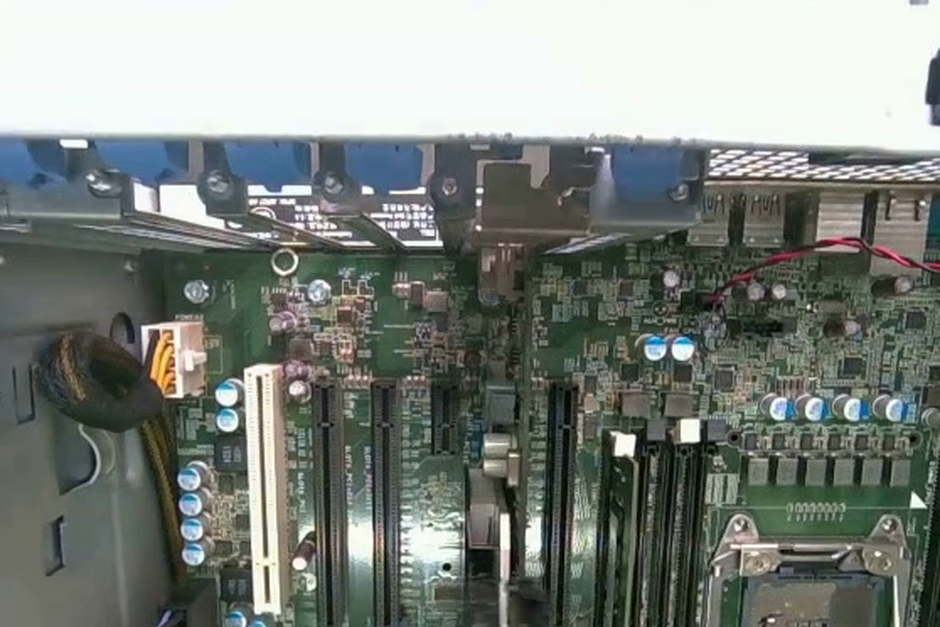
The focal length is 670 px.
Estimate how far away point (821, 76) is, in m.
0.076
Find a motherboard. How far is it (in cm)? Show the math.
Pixel: (694, 459)
Edge pixels: (177, 433), (936, 488)
Size in the image = √((936 - 177)² + (488 - 433)²) = 761 px
Real size ≈ 27.4 cm
Distance = focal length · real size / size in the image = 670 · 27.4 / 761 = 24.1 cm
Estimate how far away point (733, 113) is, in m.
0.076
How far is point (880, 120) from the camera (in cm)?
7.7
